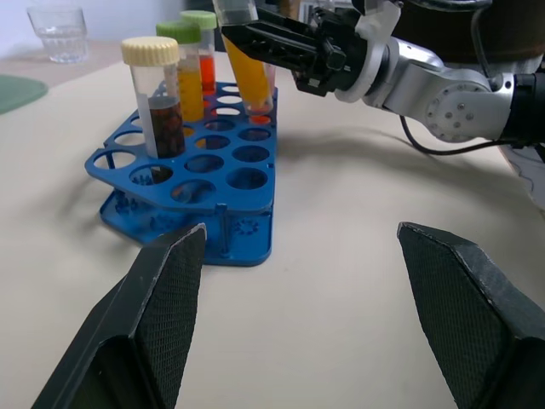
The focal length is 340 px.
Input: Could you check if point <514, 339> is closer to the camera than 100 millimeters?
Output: Yes
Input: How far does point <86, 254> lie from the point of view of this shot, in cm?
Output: 22.7 centimeters
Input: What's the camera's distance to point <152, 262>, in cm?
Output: 7.3 centimeters
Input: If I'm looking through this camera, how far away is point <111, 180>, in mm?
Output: 220 millimeters
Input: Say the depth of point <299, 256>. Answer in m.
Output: 0.235 meters
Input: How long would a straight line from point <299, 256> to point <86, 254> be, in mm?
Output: 145 millimeters
